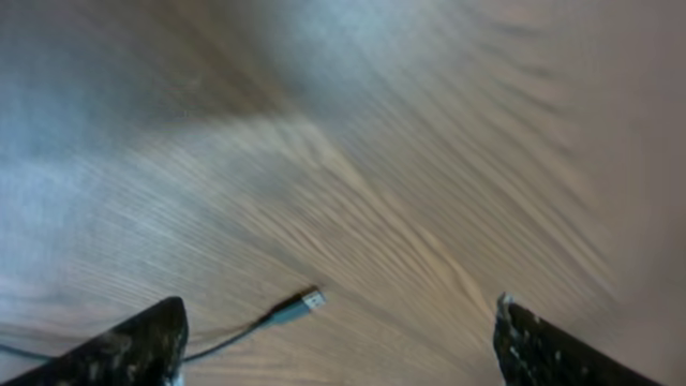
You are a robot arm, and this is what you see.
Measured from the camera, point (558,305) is 42.0 centimetres away.
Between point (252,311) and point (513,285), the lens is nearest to point (252,311).
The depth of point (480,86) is 19.8 centimetres.
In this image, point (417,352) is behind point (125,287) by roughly 17.0 centimetres.
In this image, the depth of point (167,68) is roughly 14.2 centimetres.
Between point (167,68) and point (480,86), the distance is 16.1 centimetres.
